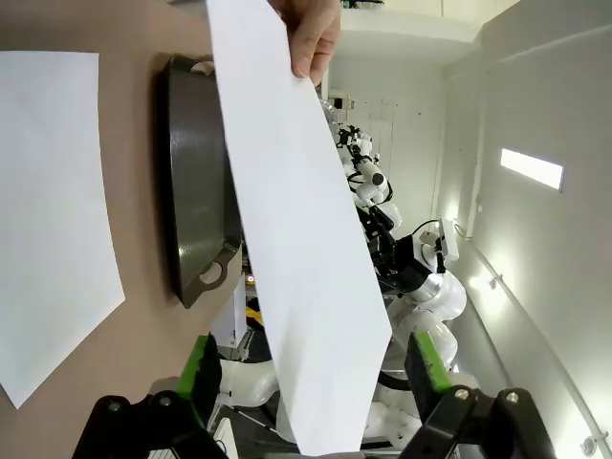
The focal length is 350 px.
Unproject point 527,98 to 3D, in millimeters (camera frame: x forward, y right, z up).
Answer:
(2375, 1910, 1140)

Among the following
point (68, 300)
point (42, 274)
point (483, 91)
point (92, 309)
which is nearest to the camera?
point (42, 274)

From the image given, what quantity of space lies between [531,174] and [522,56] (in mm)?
1081

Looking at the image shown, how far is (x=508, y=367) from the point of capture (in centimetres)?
242.6

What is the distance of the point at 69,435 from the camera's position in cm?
26.4

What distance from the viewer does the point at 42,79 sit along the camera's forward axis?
22.1cm

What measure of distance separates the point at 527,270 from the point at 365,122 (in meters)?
3.113

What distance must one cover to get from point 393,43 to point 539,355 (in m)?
3.917

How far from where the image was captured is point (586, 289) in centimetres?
160.5

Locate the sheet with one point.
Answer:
(297,238)

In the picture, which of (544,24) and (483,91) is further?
(483,91)

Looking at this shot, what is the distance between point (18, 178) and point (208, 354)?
242mm

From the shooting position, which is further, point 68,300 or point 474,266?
point 474,266

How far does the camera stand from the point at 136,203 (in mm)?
410

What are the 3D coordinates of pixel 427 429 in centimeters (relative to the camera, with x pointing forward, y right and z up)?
(7.7, 3.3, -5.2)

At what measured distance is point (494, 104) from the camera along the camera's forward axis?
3.006 meters

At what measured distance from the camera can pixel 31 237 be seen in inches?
9.33

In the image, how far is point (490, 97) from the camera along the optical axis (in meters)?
3.109
